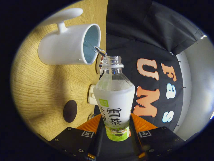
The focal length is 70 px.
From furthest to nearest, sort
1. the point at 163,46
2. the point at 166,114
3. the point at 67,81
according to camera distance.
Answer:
the point at 163,46 > the point at 166,114 > the point at 67,81

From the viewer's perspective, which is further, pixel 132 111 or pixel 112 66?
pixel 132 111

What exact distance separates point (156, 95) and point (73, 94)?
30.38 inches

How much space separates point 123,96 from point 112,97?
12 mm

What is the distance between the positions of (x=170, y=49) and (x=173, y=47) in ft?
0.25

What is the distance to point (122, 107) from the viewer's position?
8.4 centimetres

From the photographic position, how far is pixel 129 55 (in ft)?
2.57

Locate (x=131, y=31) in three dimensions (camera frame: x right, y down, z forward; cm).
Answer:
(28.0, -71.0, 68.5)

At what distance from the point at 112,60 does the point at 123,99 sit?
0.05 metres

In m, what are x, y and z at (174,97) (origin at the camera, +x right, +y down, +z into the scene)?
(0.910, 0.251, 0.650)

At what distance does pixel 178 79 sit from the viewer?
742 mm

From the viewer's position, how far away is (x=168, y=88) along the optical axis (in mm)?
682

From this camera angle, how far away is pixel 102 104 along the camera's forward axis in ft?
0.29

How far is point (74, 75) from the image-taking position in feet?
0.88

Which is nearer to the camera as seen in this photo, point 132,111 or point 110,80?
point 110,80

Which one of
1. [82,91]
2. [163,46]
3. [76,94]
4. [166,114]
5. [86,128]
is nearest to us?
[86,128]

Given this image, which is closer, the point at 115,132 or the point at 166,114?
the point at 115,132

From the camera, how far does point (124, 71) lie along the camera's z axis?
0.72m

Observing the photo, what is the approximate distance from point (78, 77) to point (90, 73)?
111 millimetres

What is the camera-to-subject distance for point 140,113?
0.58 metres

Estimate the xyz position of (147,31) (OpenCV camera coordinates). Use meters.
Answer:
(0.470, -0.726, 0.621)

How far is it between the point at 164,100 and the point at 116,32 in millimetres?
1133

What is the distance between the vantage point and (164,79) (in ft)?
2.34
